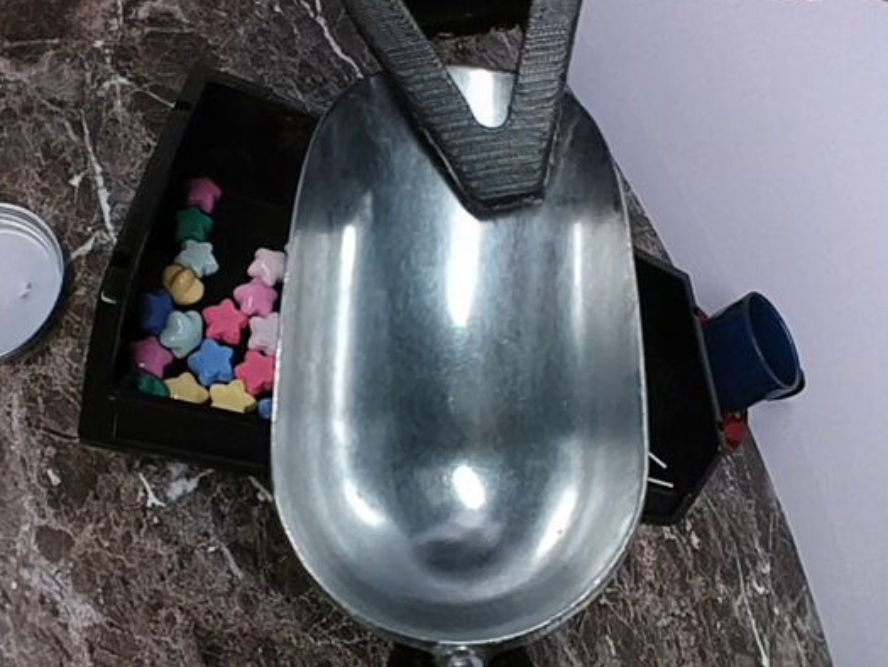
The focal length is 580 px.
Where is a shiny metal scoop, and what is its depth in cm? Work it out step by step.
Location: (459, 422)
Edges: (277, 356), (642, 379)
Size in the image = sqrt((642 - 277)^2 + (379 - 356)^2) = 366 px
True size: about 5.7 cm
Depth = focal length * true size / size in the image = 580 * 5.7 / 366 = 9.0 cm
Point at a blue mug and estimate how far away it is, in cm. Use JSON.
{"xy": [755, 366], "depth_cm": 40.9}
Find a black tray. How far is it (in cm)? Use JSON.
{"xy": [232, 134], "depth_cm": 27.5}
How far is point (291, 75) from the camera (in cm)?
38.6
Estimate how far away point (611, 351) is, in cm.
9.2
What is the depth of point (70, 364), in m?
0.23
